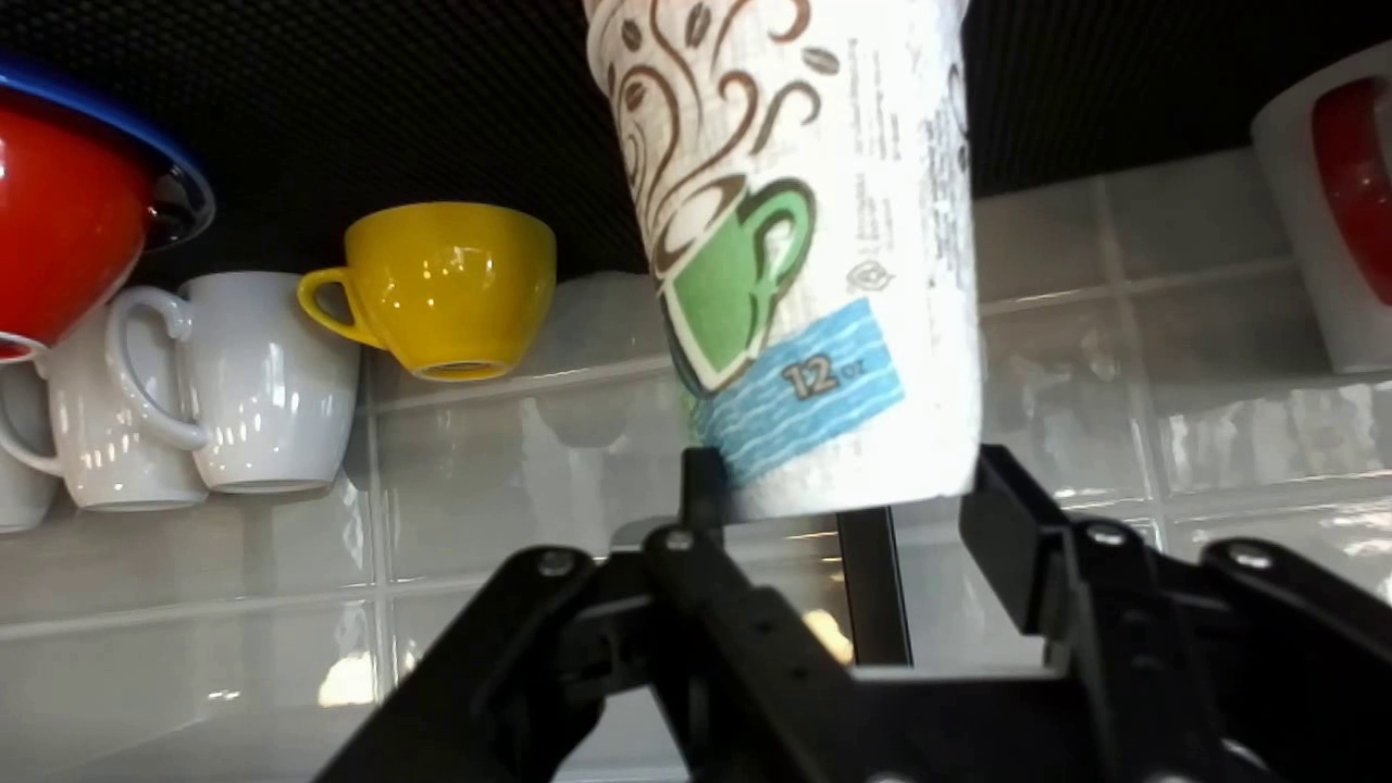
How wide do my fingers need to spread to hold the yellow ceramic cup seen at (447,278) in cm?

8.8 cm

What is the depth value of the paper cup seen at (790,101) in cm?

13.9 cm

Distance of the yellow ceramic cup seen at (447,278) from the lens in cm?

33.2 cm

